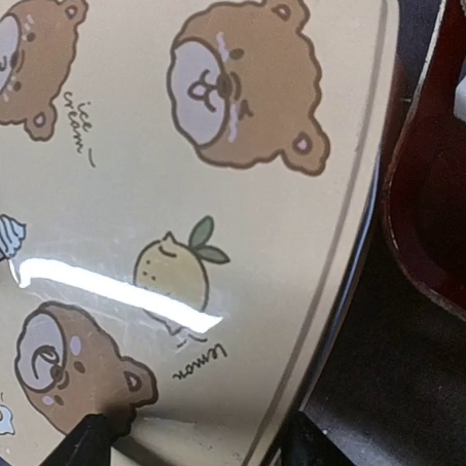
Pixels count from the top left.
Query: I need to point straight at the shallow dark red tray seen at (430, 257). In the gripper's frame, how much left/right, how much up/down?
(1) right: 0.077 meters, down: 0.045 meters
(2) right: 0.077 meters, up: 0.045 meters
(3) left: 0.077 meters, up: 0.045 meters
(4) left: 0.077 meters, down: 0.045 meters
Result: (2) right: 0.077 meters, up: 0.045 meters
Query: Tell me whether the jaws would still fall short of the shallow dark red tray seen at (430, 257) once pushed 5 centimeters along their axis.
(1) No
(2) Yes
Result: (1) No
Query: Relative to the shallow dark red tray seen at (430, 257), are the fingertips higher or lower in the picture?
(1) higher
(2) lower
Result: (2) lower
